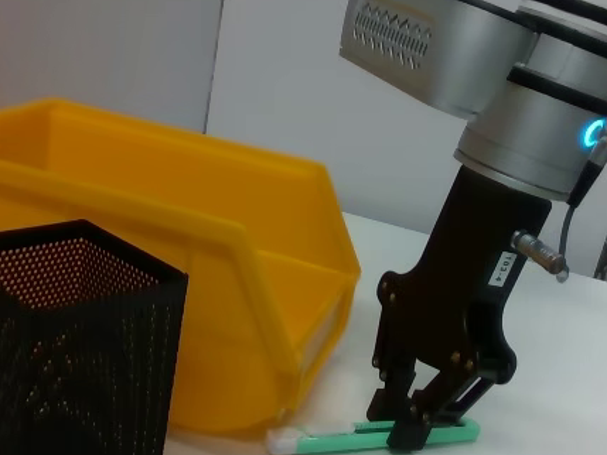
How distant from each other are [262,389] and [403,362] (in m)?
0.076

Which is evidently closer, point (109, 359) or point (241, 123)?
point (109, 359)

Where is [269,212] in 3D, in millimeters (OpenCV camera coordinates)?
(-20, -9, 513)

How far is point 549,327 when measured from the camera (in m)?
0.649

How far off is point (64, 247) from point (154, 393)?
0.260 feet

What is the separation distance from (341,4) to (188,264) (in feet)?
1.579

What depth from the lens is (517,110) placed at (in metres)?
0.354

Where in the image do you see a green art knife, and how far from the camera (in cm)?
(320, 442), 42.8 cm

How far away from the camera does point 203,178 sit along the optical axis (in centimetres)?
51.8

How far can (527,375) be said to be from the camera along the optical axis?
1.851ft

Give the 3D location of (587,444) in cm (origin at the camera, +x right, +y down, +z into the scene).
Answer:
(16.1, 12.4, 49.4)

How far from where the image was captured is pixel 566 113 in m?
0.349

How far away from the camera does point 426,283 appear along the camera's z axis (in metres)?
0.402

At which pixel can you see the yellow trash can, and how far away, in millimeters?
(122, 178), 531 millimeters

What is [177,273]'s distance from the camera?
347mm

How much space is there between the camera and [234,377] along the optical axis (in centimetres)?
41.0

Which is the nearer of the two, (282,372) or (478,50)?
(478,50)

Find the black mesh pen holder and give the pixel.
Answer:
(51, 392)

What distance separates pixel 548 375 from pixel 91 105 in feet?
1.255

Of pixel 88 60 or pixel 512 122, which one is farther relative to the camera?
pixel 88 60
